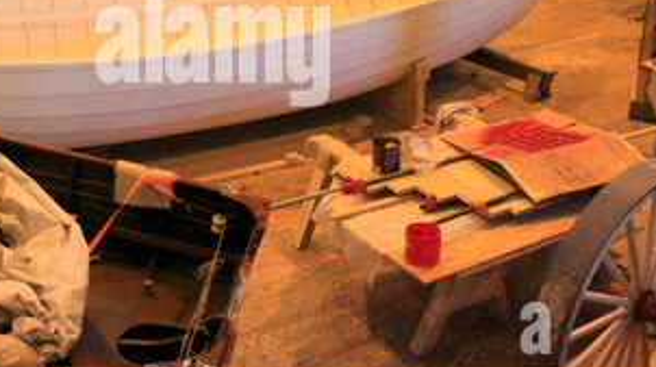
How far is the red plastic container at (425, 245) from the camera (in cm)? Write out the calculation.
Edges: (423, 221), (423, 268)
Physical size ≈ 18.1 cm
Apparent size = 268 - 221 = 47 px
Focal length ≈ 810 px
Distance = focal length × physical size / apparent size = 810 × 18.1 / 47 = 311.9 cm
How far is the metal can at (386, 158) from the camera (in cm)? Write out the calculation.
Edges: (386, 136), (386, 175)
Physical size ≈ 18.3 cm
Apparent size = 175 - 136 = 39 px
Distance = focal length × physical size / apparent size = 810 × 18.3 / 39 = 380.1 cm
